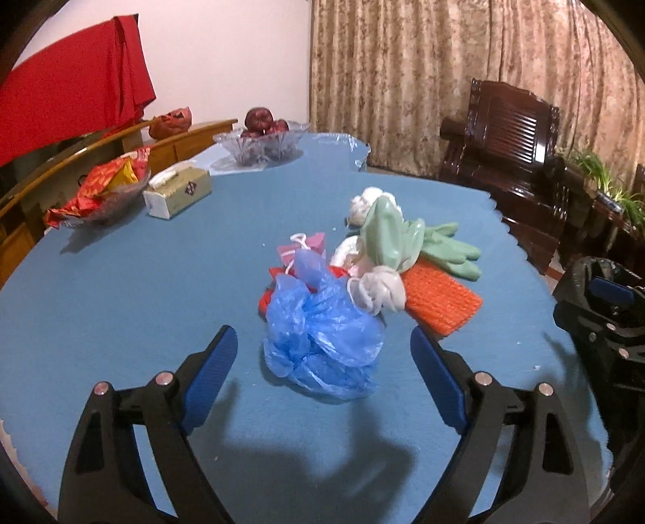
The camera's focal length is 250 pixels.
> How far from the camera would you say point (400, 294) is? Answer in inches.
Looks like 6.4 inches.
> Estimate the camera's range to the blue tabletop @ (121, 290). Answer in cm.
Looks like 24.1 centimeters.
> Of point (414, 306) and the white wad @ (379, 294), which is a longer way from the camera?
Looks like point (414, 306).
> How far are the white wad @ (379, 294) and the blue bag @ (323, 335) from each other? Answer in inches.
I get 1.9 inches.
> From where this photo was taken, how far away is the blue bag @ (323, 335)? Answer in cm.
Around 14.3 centimeters.
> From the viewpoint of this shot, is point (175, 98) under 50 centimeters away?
no
